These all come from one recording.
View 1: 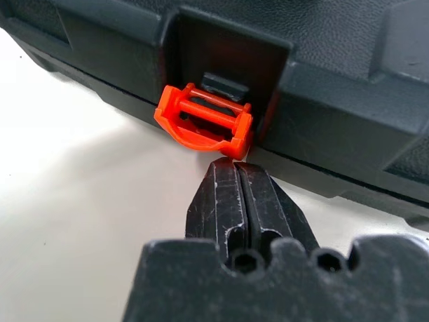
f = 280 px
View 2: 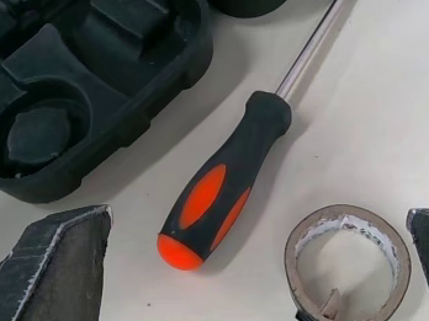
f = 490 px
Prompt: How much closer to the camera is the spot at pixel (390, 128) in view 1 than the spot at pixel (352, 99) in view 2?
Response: 6.6 inches.

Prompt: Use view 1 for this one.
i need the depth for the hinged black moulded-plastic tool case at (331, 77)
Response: 2.6 inches.

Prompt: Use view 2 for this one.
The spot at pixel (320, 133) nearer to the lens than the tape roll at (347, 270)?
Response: No.

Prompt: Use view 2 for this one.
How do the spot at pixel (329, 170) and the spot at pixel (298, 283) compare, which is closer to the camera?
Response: The spot at pixel (298, 283).

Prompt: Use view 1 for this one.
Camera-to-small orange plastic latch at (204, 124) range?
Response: 3.3 inches.

